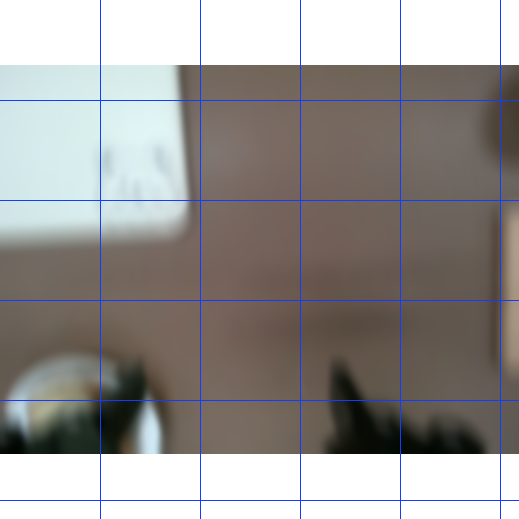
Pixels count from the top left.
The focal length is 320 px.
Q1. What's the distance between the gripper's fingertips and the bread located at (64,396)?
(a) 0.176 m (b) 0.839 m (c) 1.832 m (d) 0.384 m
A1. (d) 0.384 m

